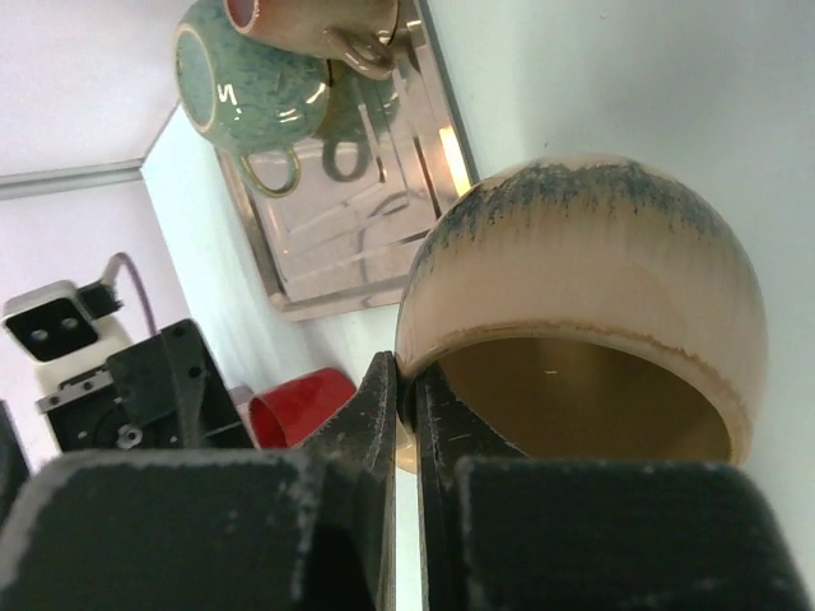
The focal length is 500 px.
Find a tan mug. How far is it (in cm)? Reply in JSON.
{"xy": [581, 299], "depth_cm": 9.9}
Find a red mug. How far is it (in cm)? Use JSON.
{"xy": [284, 414], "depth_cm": 44.7}
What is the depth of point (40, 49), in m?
0.436
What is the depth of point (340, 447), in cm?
8.0
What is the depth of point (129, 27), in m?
0.438
